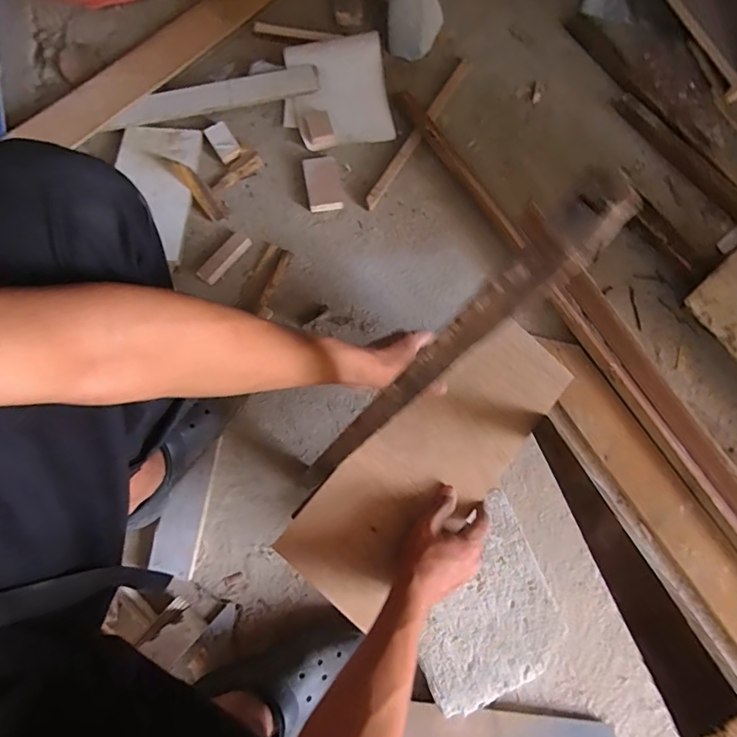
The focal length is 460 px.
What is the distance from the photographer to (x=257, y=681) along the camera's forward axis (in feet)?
1.899

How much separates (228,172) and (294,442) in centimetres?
49.4

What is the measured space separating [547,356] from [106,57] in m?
0.945

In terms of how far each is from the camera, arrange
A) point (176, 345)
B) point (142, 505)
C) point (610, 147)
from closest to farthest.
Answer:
point (176, 345), point (142, 505), point (610, 147)

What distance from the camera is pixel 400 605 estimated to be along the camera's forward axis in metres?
0.429

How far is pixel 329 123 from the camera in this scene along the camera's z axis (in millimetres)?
848

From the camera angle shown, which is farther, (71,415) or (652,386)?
(652,386)

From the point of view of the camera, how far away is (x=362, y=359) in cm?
45.2

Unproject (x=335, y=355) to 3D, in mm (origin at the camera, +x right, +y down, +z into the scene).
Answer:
(-30, -12, 430)

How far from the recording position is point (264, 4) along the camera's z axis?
92.5 centimetres

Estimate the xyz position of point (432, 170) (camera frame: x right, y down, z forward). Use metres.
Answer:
(0.117, -0.364, 0.852)

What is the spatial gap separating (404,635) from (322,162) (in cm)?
75.1

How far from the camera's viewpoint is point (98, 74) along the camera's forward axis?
844mm

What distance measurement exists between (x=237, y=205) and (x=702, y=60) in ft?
3.108

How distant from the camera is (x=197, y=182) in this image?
804 mm

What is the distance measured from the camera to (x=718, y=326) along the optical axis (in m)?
0.733

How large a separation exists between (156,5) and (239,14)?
6.65 inches

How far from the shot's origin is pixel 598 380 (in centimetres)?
74.5

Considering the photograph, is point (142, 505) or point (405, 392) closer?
point (405, 392)

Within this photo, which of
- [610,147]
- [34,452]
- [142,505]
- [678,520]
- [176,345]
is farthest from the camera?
[610,147]

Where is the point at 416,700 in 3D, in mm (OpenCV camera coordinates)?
(65, 451, 629)

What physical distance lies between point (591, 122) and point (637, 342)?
0.447 metres
